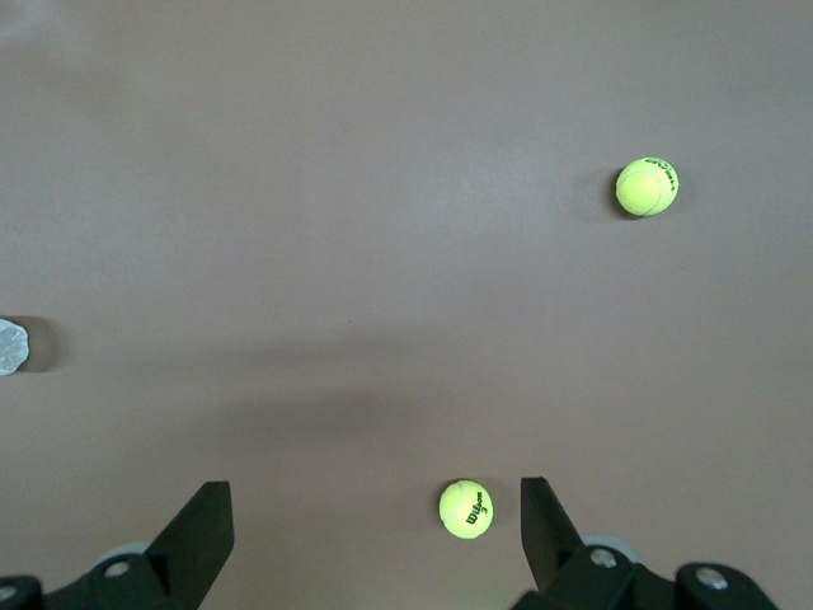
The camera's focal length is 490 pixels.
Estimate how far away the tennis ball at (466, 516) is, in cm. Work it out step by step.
True span ≈ 6.7 cm
Edge pixels: (466, 481), (466, 538)
Span in the image = 538 - 481 = 57 px
Depth = focal length × true span / span in the image = 490 × 6.7 / 57 = 57.6 cm
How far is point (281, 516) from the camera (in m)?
0.670
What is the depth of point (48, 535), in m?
0.682
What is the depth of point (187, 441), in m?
0.663
